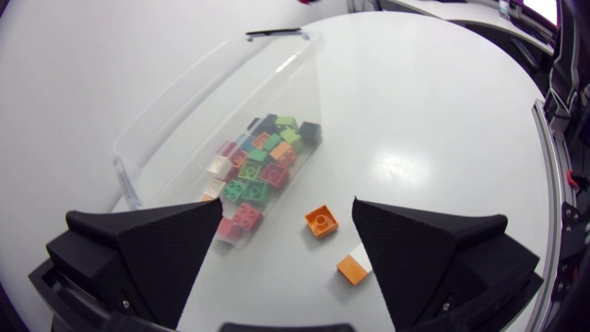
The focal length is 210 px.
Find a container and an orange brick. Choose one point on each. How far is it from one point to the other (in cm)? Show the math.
Container: pixel (184, 101), depth ~ 29.0 cm
Orange brick: pixel (321, 221), depth ~ 25.3 cm
Offset across the image ~ 26.1 cm
Depth offset = 29.0 - 25.3 = 3.7 cm
Total distance = sqrt(offset across the image**2 + depth offset**2) = sqrt(26.1**2 + 3.7**2) = 26.4 cm
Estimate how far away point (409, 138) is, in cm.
30.0
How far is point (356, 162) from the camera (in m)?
0.306
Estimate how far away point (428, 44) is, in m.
0.462
